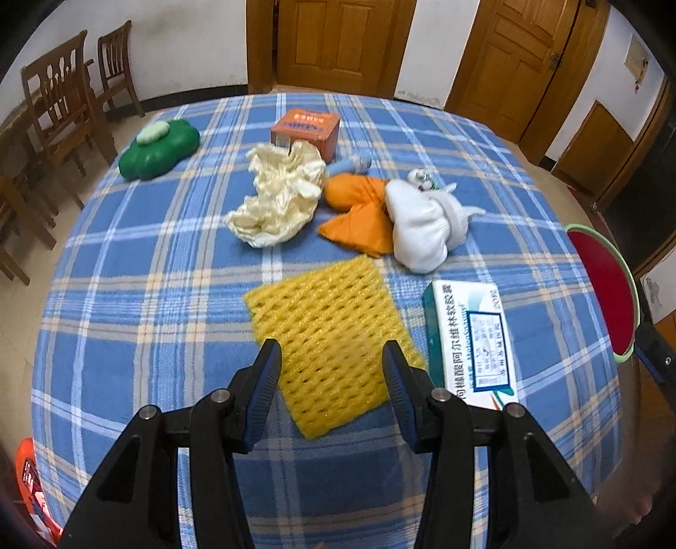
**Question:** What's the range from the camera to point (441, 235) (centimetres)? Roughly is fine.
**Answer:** About 15 cm.

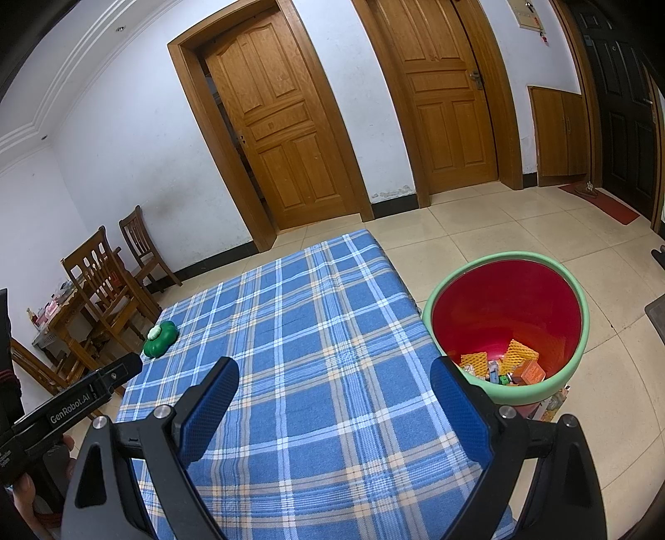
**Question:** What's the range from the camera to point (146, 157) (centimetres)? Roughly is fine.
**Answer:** About 151 cm.

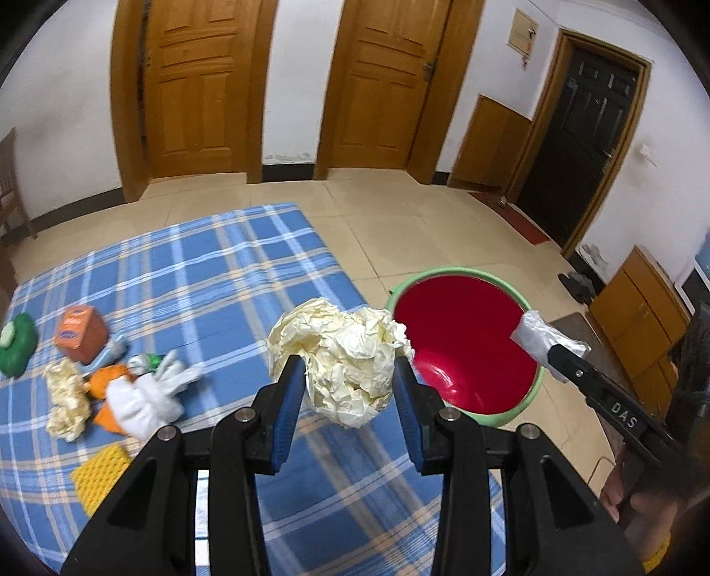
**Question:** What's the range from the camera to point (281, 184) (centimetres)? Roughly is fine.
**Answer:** About 163 cm.

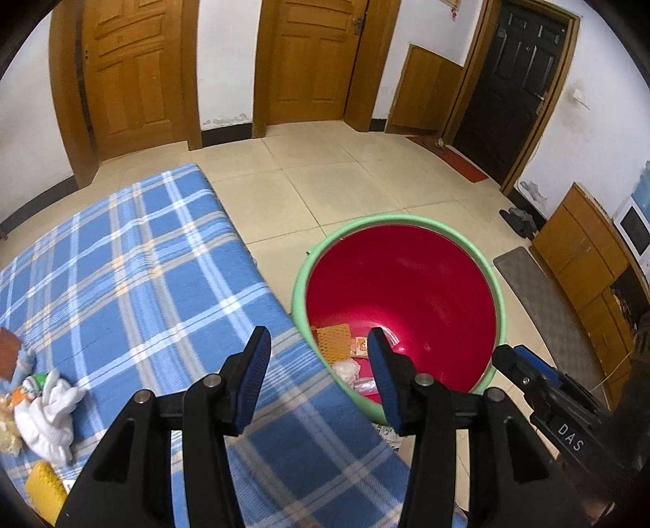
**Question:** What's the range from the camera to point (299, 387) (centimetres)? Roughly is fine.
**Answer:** About 15 cm.

